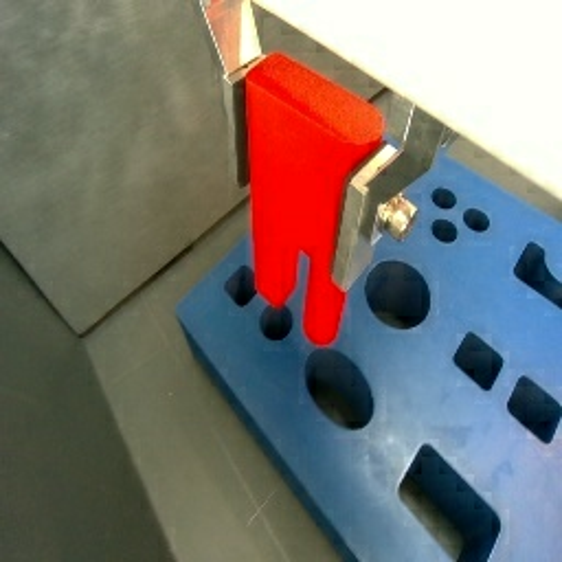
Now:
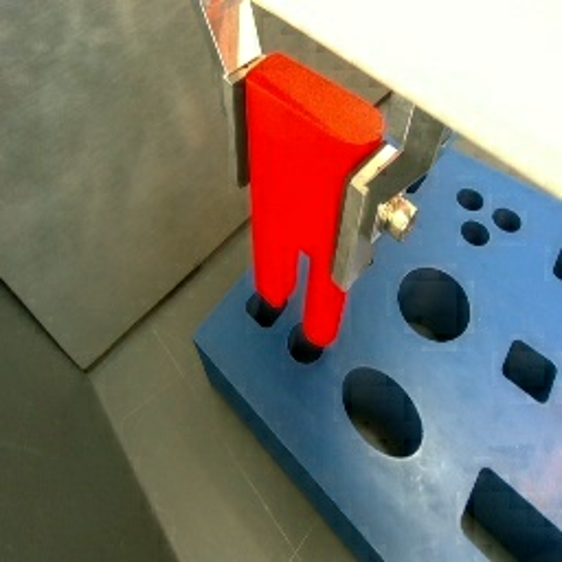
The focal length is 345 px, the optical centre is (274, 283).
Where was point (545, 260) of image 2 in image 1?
[508, 259]
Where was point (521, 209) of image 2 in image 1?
[489, 210]
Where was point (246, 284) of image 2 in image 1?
[230, 264]
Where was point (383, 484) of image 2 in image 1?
[333, 451]
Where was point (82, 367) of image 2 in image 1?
[77, 332]
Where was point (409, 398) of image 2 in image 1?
[366, 379]
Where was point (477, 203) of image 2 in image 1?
[450, 202]
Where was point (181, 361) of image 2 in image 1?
[168, 333]
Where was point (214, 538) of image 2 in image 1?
[187, 492]
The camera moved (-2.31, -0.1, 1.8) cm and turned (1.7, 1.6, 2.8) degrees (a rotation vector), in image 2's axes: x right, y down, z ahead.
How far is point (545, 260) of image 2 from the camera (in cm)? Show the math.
Same point in image 1: (508, 259)
Lens distortion: small
Corrected for the turn = (508, 259) rotated by (-1.7, -1.6, -2.8) degrees = (493, 259)
Disparity in x = 493 - 545 = -52 px
Pixels from centre = 493 - 274 = 219 px
Depth = (focal length * move right - pixels from centre * move ahead) / disparity = (345 * (-2.31) - 219 * 1.8) / (-52) = (-796.95 - 394.2) / (-52) = -1191.15 / (-52) = 22.9 cm
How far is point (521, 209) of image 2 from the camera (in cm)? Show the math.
Same point in image 1: (489, 210)
Lens distortion: small, but non-square pixels can throw off triangulation
Depth ~ 24.4 cm
